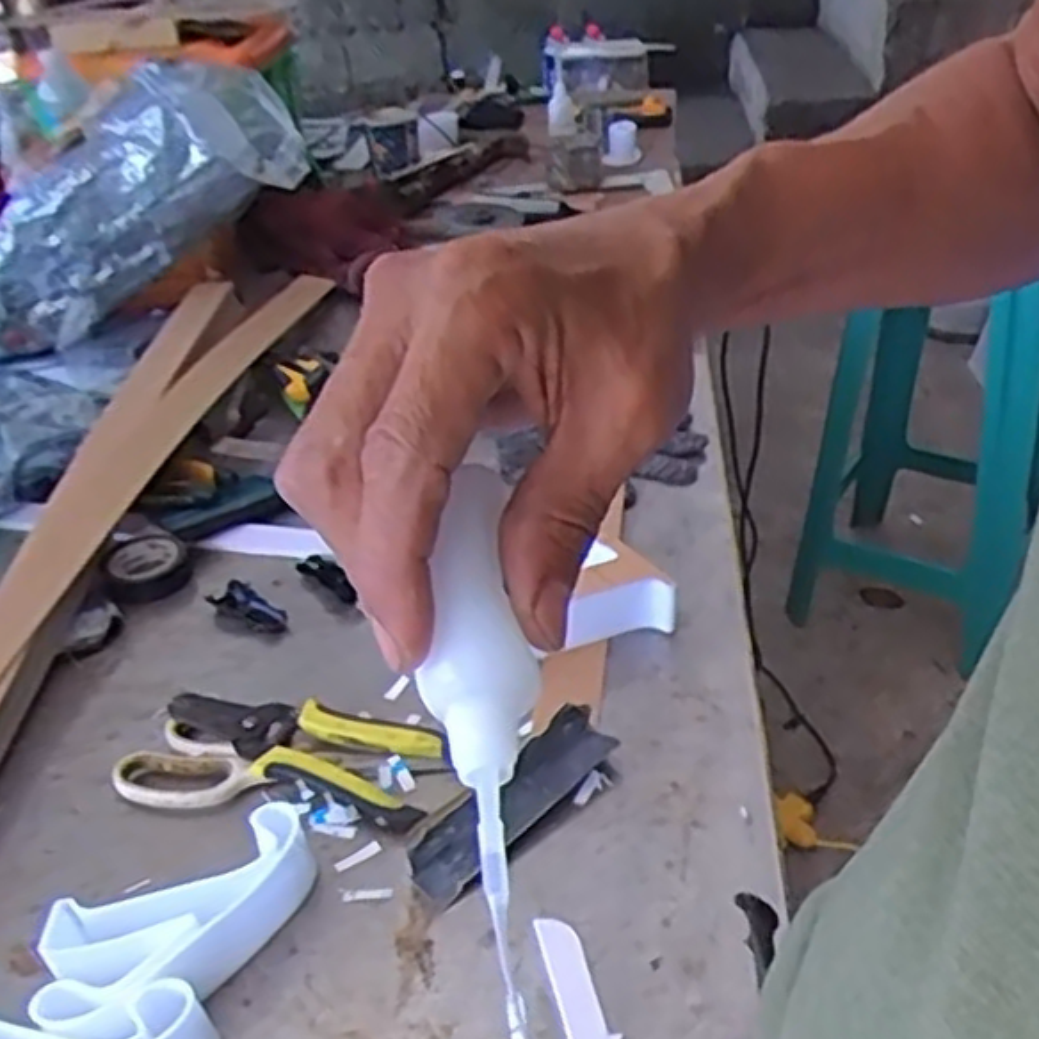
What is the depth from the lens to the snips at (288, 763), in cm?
60.9
